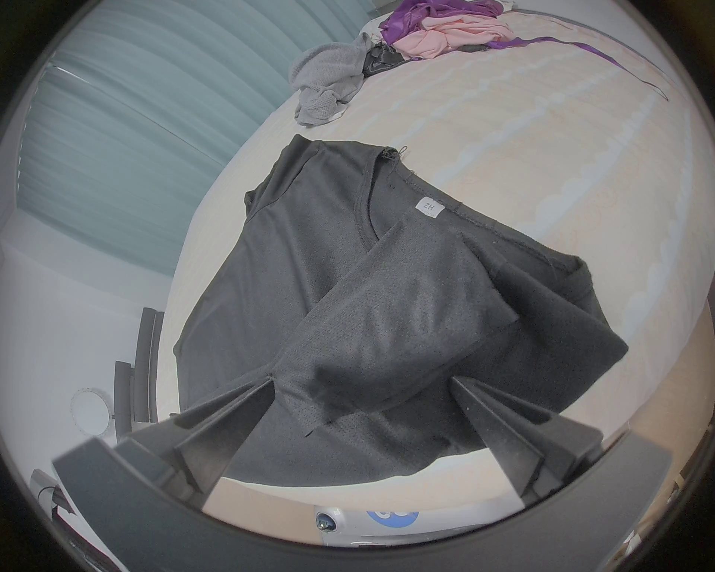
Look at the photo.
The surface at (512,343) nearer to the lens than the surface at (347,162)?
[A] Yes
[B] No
A
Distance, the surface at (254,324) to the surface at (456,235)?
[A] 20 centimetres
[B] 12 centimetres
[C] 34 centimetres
A
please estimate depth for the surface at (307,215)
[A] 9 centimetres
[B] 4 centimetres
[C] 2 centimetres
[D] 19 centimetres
D
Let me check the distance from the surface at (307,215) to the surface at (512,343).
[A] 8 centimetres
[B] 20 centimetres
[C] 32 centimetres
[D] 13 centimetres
B
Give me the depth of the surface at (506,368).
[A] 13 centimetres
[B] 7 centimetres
B
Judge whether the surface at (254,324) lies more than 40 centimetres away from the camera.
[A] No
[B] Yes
A
